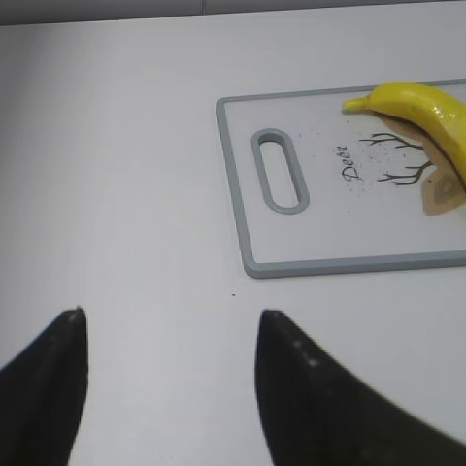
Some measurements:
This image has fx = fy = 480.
Query: Is the gripper to the left of the board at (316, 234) in the image?
Result: Yep.
Query: In the direction the gripper is pointing, how far off is the board? I need it in cm. Leave out the unit.
Result: 26.8
